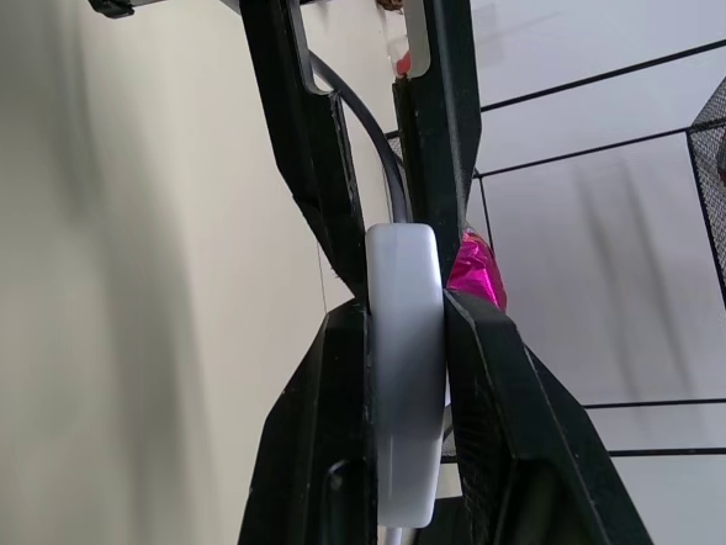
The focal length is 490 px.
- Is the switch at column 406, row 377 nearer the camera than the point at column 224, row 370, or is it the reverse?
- The switch at column 406, row 377.
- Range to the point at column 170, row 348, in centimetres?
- 18.1 cm.
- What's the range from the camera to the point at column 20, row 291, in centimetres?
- 13.0 cm.
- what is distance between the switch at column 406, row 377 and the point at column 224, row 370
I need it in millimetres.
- 142 mm.
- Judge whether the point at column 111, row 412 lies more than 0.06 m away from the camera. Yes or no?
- Yes.
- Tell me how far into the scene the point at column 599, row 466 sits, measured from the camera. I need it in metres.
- 0.060 m.
